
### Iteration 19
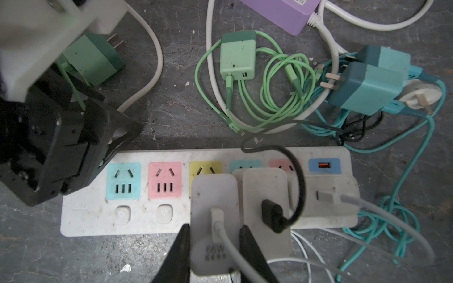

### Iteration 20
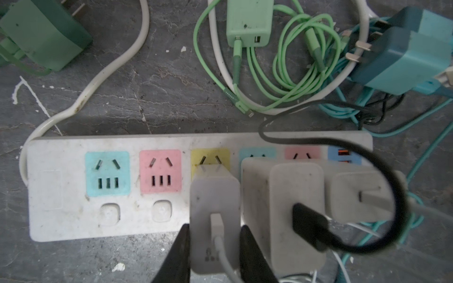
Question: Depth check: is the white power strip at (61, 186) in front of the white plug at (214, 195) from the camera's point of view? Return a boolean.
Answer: False

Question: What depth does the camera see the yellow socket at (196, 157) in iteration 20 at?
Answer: Approx. 13.5 centimeters.

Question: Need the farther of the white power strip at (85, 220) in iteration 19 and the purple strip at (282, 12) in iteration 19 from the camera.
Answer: The purple strip.

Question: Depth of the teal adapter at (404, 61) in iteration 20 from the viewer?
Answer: Approx. 12.7 centimeters.

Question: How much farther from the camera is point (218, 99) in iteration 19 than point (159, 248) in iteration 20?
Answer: 3.5 centimeters.

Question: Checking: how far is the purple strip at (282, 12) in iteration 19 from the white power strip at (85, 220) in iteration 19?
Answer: Approx. 31.1 centimeters.

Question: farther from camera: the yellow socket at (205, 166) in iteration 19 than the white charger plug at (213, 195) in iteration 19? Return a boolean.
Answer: True

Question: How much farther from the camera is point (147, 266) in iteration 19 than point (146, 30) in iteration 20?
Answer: 2.4 centimeters.

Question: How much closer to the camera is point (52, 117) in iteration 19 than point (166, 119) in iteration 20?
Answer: 7.6 centimeters.

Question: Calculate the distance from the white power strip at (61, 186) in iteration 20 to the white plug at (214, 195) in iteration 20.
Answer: Approx. 12.8 centimeters.

